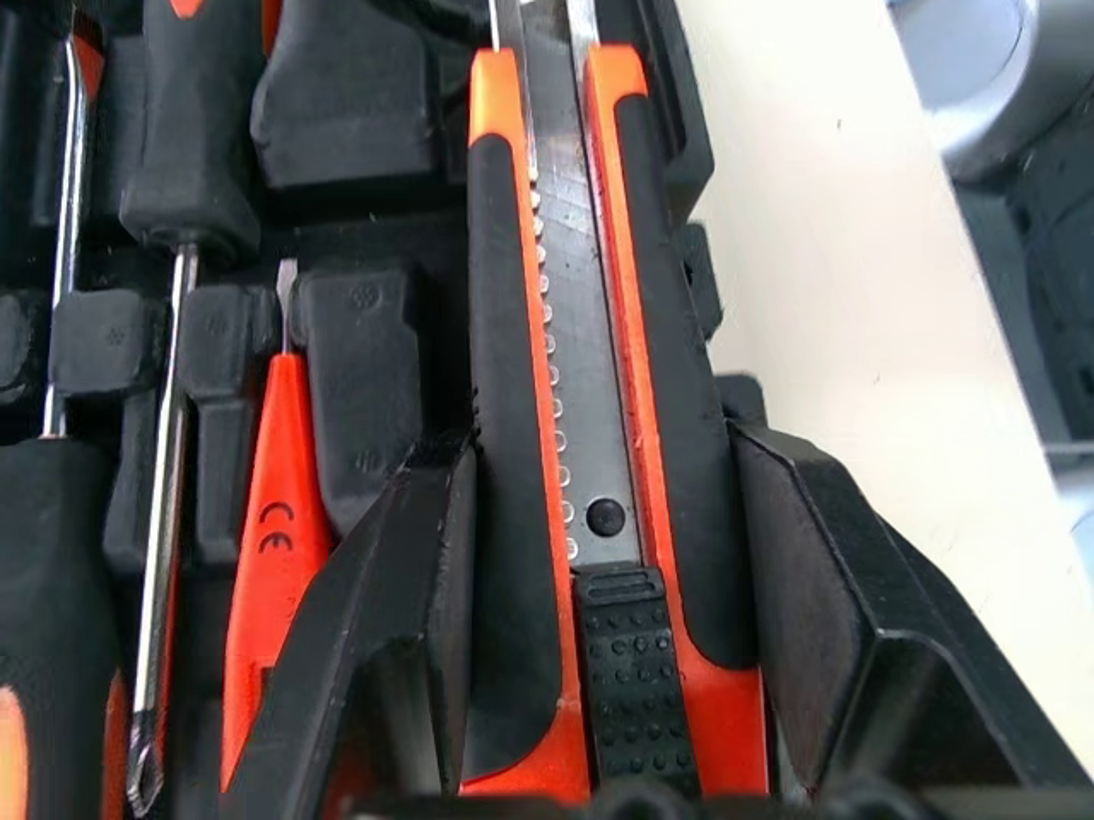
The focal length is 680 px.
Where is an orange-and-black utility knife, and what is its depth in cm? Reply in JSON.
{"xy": [612, 665], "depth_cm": 8.4}
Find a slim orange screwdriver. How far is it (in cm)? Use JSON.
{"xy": [286, 530], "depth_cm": 10.4}
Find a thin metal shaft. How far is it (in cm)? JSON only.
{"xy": [161, 562], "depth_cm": 11.0}
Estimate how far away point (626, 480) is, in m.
0.10
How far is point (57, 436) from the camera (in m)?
0.12
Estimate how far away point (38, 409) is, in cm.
12.0
